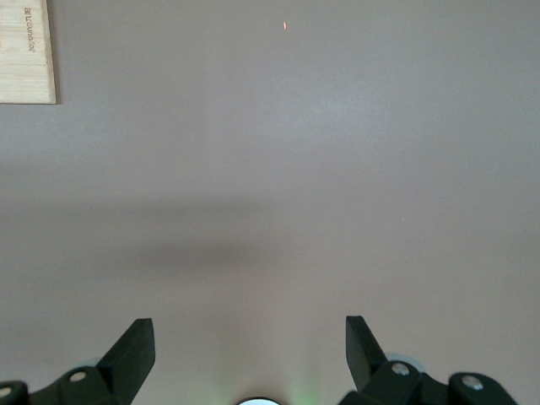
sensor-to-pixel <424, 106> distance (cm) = 59.0
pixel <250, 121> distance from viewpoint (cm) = 59.9
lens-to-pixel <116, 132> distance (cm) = 60.5
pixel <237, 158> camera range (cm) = 61.0
